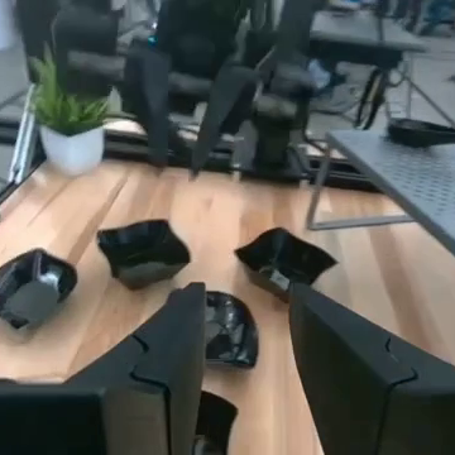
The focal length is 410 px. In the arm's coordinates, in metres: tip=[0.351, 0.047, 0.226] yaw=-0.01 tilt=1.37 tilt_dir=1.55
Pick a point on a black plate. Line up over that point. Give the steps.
Black plate: at (145, 252)
Spot straight below the gripper: below the picture
Offset right in the picture ~ -0.069 m
Offset up in the picture ~ 0.302 m
Picture right, in the arm's axes = (cos(yaw), sin(yaw)) = (cos(-0.01), sin(-0.01)) = (1.000, -0.010)
Picture up, in the arm's axes = (-sin(yaw), cos(yaw)) = (0.010, 1.000)
Move = offset right * picture right + offset up * picture up = -0.069 * (1.000, -0.010) + 0.302 * (0.010, 1.000) = (-0.066, 0.303) m
Goal = tip + move = (0.351, 0.047) + (-0.066, 0.303) = (0.285, 0.350) m
Length of the move = sqrt((-0.066)**2 + 0.303**2) = 0.310 m
Lined up before the move (within 0.02 m)? 0.310 >= 0.02, so no
